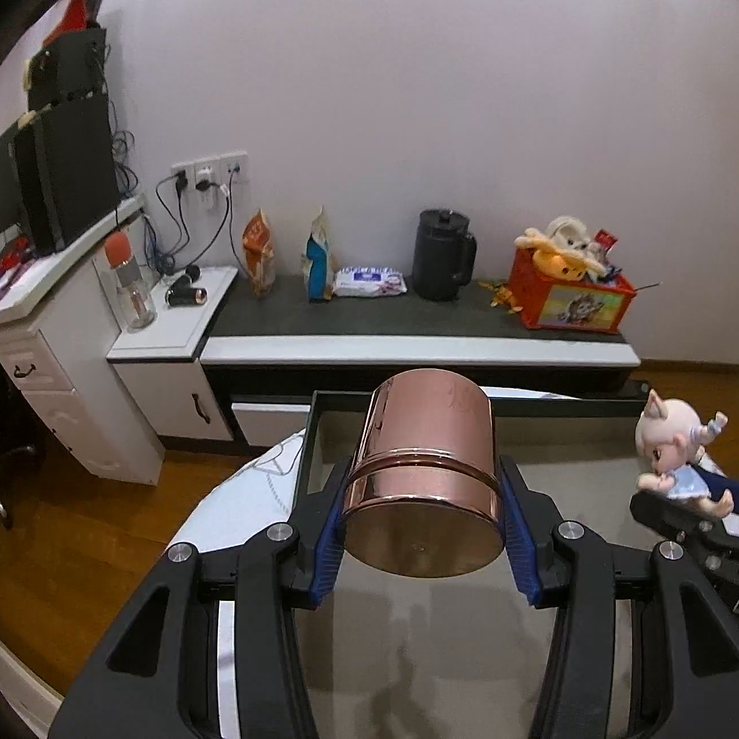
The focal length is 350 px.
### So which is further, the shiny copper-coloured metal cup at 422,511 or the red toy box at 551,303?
Between the red toy box at 551,303 and the shiny copper-coloured metal cup at 422,511, the one that lies farther from the camera is the red toy box.

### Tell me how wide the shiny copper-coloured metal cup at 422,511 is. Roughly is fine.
The shiny copper-coloured metal cup at 422,511 has a width of 40mm.

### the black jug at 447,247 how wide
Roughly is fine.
The black jug at 447,247 is approximately 157mm in width.

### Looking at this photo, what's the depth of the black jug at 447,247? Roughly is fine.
The estimated depth of the black jug at 447,247 from the camera is 822mm.

